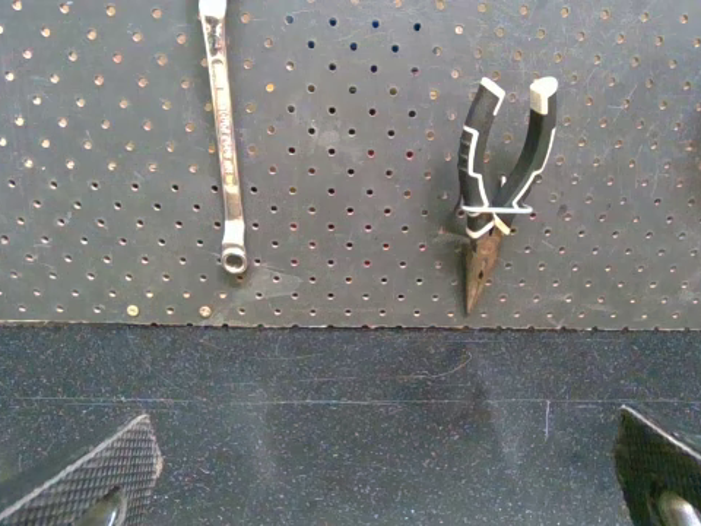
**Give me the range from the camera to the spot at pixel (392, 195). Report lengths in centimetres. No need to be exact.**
about 32 cm

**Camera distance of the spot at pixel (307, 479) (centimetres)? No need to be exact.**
about 25 cm

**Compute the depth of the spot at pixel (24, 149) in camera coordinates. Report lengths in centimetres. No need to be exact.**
about 31 cm

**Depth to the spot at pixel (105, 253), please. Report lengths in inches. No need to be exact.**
about 13 in

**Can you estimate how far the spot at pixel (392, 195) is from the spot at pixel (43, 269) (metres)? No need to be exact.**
about 0.25 m

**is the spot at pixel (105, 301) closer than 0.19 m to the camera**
no

